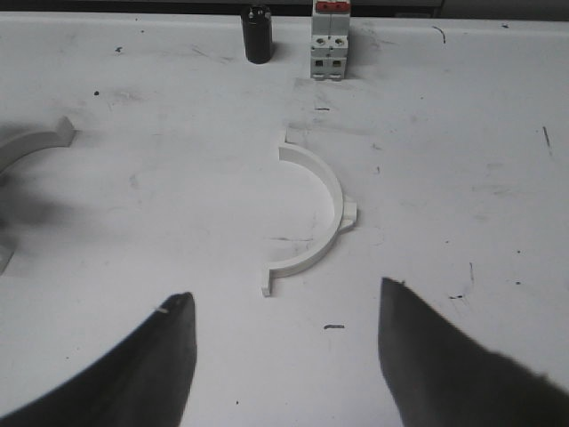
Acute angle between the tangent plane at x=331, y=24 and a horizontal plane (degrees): 88 deg
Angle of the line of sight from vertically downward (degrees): 28 deg
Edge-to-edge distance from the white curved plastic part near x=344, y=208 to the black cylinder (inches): 4.5 inches
